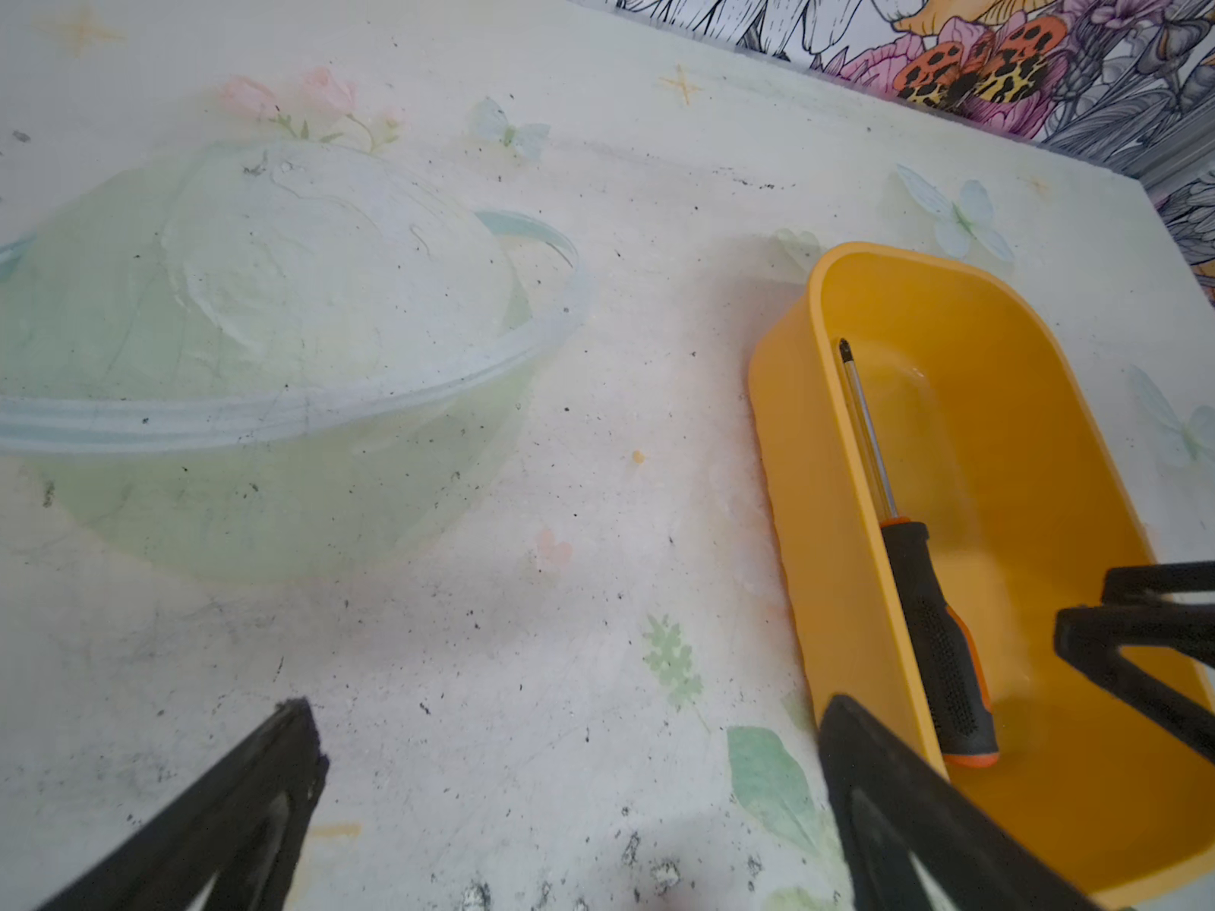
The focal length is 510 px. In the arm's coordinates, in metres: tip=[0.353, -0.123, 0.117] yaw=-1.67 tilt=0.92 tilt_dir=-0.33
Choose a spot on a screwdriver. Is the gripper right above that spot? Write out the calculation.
Screwdriver: at (947, 656)
Spot straight below the gripper: (483, 713)
Offset right in the image: about 0.194 m
Offset up in the image: about 0.017 m
Image right, in the arm's axes = (cos(yaw), sin(yaw)) = (cos(-1.67), sin(-1.67)) = (-0.099, -0.995)
Image up, in the arm's axes = (-sin(yaw), cos(yaw)) = (0.995, -0.099)
Move = offset right * image right + offset up * image up = 0.194 * (-0.099, -0.995) + 0.017 * (0.995, -0.099) = (-0.002, -0.195) m
Target = tip + move = (0.353, -0.123) + (-0.002, -0.195) = (0.351, -0.318) m
Length of the move = sqrt((-0.002)^2 + (-0.195)^2) = 0.195 m
Lined up (within 0.02 m)? 0.195 >= 0.02, so no
